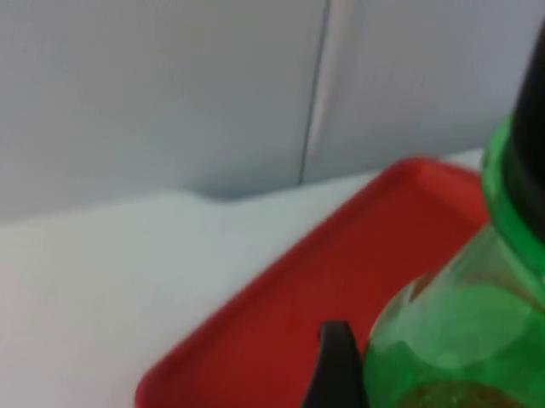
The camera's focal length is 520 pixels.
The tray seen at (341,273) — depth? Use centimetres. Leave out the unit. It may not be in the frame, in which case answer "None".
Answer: 46.4
